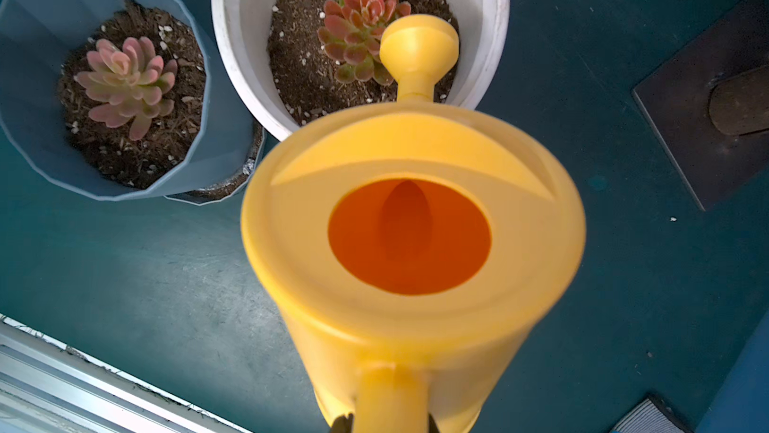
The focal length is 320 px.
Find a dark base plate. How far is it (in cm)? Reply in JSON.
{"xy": [715, 160], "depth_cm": 34.1}
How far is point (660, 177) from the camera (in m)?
0.34
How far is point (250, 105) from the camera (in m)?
0.19
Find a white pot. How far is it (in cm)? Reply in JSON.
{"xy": [479, 7], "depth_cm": 19.5}
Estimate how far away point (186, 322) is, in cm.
35.0
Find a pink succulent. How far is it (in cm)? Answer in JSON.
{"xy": [130, 80], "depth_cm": 21.9}
